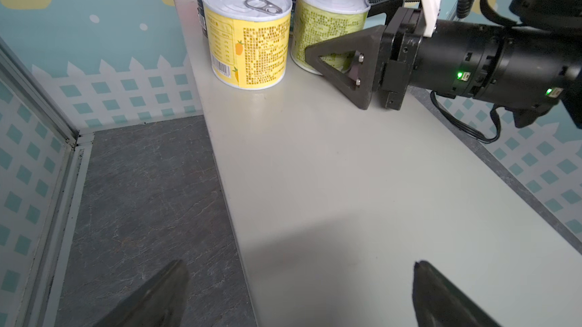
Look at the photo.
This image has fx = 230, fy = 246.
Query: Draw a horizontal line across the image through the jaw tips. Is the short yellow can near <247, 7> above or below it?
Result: above
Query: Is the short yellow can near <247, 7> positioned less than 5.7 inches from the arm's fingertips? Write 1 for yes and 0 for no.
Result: 0
